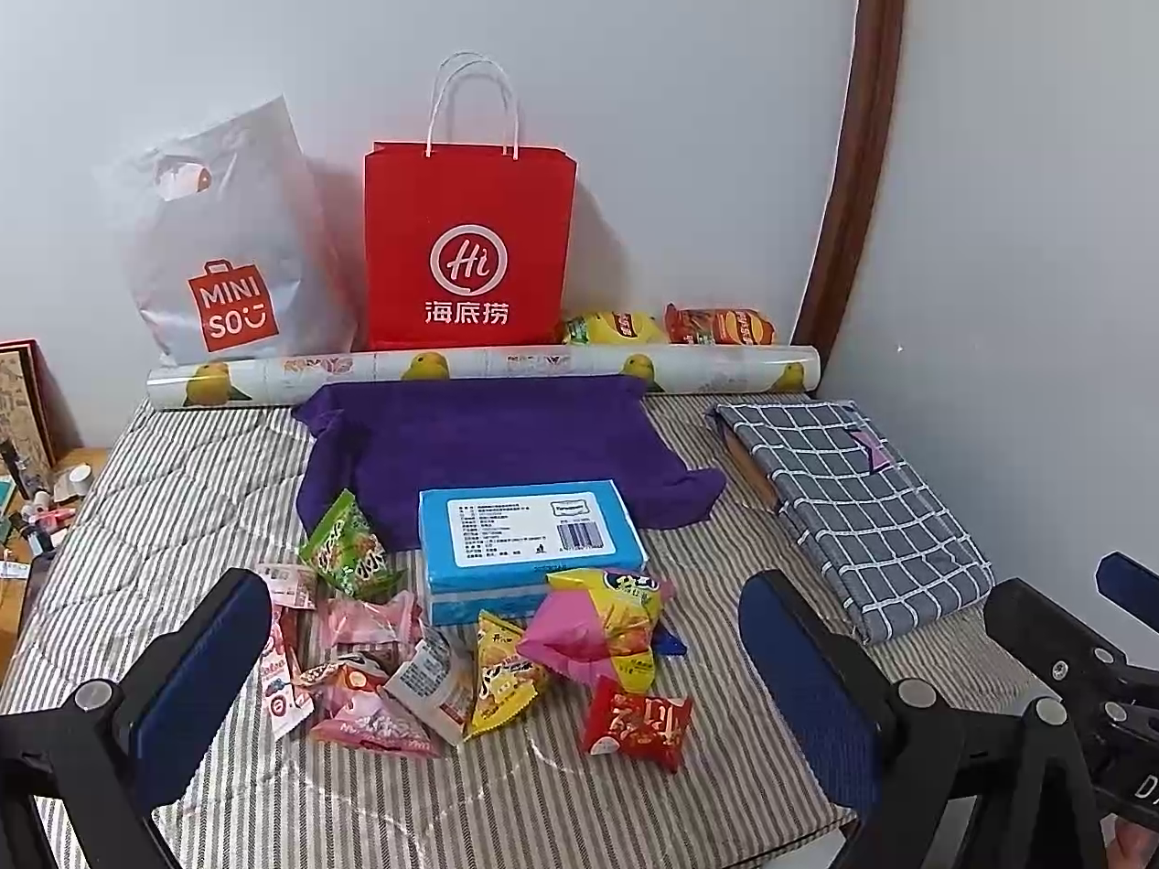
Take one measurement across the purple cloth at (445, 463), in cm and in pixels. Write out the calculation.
Actual size ~ 35.0 cm
Opposite edges: (305, 470), (678, 454)
Size in the image = sqrt((678 - 305)**2 + (470 - 454)**2) = 373 px
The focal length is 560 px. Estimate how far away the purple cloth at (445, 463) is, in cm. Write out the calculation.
Depth = focal length * actual size / size in the image = 560 * 35.0 / 373 = 52.5 cm
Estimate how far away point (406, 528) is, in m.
0.436
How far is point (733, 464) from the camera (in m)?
0.586
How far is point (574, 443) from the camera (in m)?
0.585
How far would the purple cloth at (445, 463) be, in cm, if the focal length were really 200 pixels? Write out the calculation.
Depth = focal length * actual size / size in the image = 200 * 35.0 / 373 = 18.8 cm
